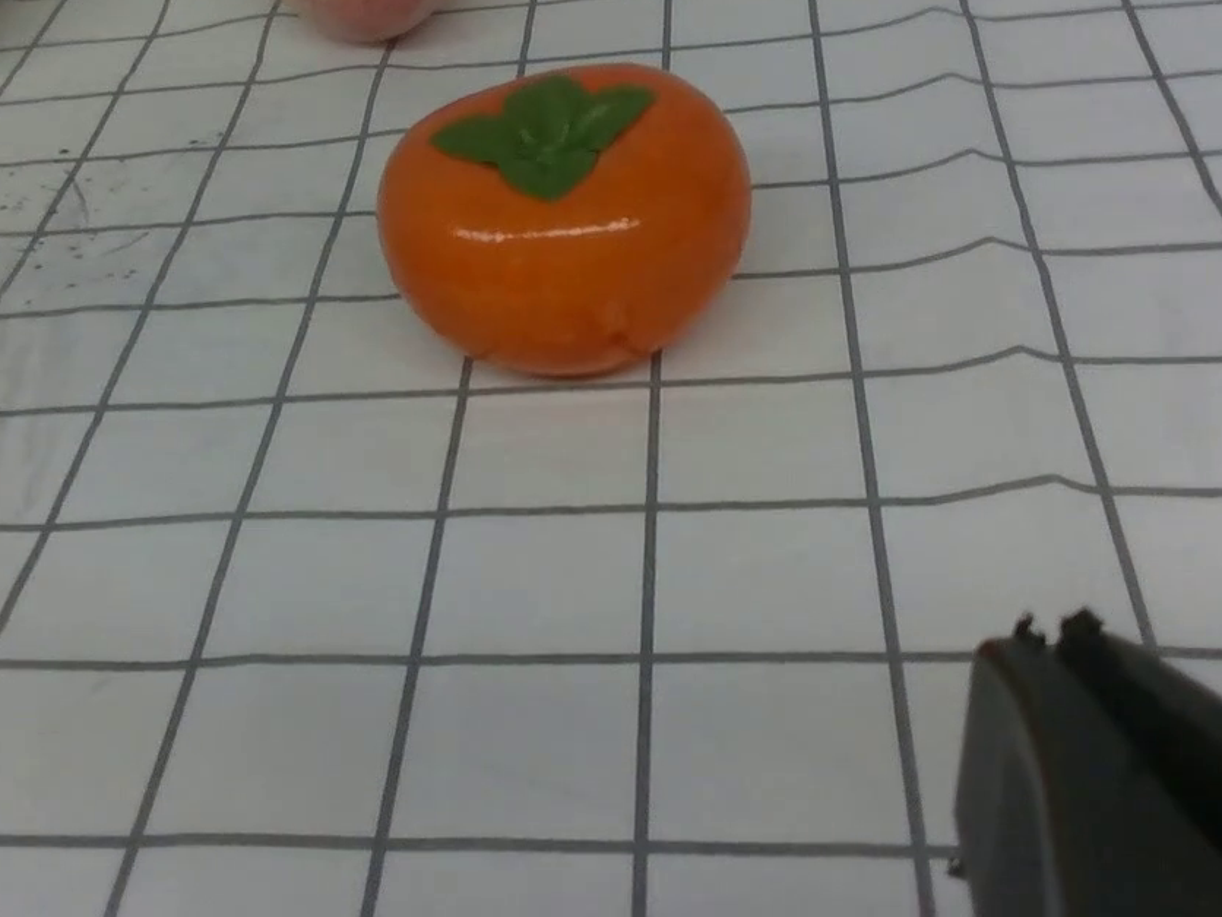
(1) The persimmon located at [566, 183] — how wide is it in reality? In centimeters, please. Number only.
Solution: 8.4
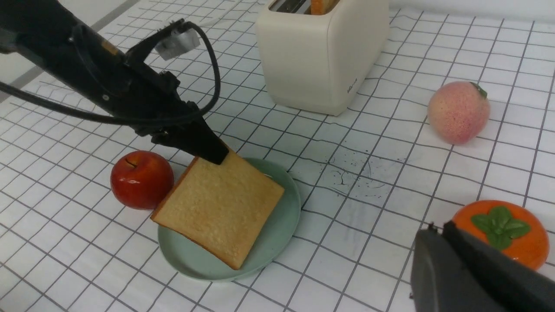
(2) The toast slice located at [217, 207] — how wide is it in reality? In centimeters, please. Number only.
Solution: 11.3
